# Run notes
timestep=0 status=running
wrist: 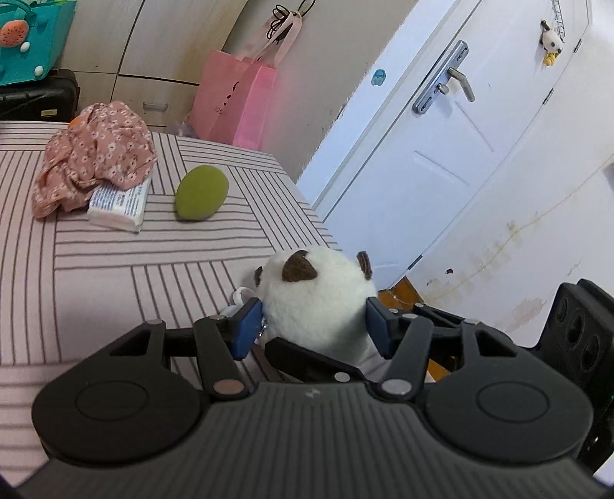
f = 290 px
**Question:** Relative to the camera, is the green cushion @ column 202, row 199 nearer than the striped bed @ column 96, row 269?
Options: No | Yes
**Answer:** No

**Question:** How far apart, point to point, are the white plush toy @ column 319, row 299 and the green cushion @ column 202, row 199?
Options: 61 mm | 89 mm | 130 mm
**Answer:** 130 mm

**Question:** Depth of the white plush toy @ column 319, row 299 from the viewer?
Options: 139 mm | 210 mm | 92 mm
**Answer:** 139 mm

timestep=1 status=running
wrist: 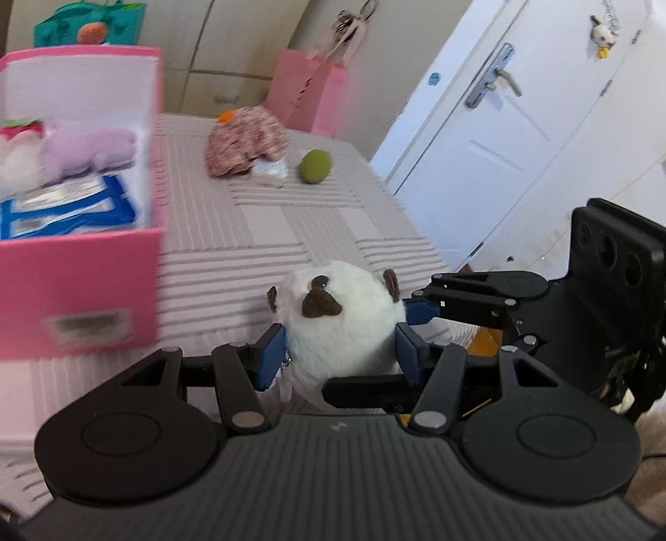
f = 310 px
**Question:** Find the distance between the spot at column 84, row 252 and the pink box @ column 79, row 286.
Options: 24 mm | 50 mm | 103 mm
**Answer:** 24 mm

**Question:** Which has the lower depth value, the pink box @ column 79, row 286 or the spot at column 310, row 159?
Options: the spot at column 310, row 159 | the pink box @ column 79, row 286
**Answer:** the pink box @ column 79, row 286

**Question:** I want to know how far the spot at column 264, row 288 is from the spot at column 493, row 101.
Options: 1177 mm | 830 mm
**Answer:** 830 mm

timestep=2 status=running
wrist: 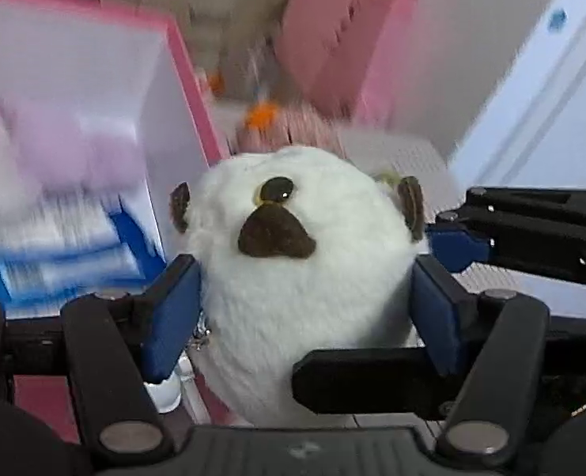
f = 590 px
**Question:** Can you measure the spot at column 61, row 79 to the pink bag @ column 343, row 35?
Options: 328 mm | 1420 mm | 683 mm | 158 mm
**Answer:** 683 mm

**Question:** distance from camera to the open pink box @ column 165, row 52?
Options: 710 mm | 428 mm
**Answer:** 428 mm

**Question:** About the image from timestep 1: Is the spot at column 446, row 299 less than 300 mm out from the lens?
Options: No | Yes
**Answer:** Yes

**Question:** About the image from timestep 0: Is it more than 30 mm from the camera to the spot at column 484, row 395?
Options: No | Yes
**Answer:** Yes

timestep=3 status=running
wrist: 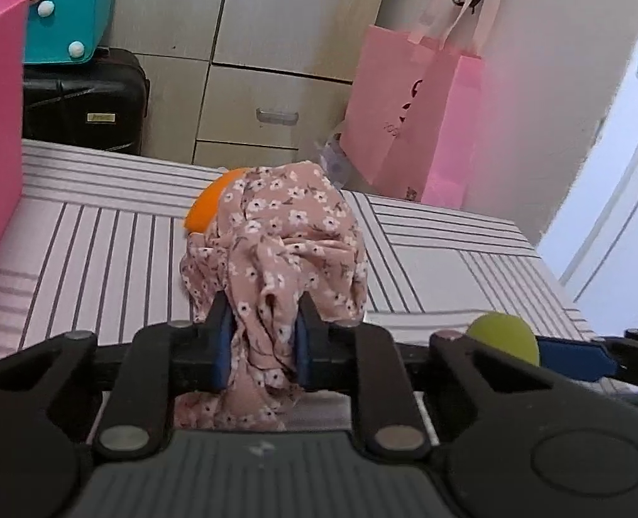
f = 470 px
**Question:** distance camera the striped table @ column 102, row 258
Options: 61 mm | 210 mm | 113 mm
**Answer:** 210 mm

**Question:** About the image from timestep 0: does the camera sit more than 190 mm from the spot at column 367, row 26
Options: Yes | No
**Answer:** Yes

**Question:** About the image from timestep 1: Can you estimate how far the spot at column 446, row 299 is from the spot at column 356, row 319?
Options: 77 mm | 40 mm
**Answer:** 77 mm

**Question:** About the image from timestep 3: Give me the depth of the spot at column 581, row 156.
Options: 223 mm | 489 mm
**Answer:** 489 mm

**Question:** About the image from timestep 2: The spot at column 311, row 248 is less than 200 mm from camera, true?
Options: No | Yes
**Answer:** Yes

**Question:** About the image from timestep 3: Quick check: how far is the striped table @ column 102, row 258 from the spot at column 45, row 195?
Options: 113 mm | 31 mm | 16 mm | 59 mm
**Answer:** 59 mm

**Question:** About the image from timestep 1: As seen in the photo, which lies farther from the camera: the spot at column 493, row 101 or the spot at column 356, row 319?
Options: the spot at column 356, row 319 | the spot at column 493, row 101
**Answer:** the spot at column 493, row 101

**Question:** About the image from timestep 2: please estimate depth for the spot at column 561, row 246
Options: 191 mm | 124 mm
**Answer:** 191 mm

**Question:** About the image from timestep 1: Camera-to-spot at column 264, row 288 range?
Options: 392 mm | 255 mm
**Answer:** 255 mm

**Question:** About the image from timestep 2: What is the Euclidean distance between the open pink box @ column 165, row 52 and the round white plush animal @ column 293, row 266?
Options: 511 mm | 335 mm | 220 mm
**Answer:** 335 mm

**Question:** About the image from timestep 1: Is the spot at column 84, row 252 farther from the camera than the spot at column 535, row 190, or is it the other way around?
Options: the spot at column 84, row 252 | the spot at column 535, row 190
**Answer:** the spot at column 535, row 190

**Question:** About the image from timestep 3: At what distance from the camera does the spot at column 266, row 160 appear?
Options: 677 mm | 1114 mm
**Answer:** 1114 mm

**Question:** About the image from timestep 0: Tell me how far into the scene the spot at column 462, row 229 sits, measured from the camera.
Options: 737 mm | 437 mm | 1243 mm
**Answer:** 1243 mm

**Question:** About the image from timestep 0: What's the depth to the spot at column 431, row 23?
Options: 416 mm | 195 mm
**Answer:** 416 mm

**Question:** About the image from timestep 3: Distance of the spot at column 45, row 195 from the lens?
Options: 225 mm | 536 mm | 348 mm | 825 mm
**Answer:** 225 mm

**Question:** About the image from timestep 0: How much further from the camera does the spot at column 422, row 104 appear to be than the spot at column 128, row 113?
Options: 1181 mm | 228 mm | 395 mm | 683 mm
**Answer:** 395 mm

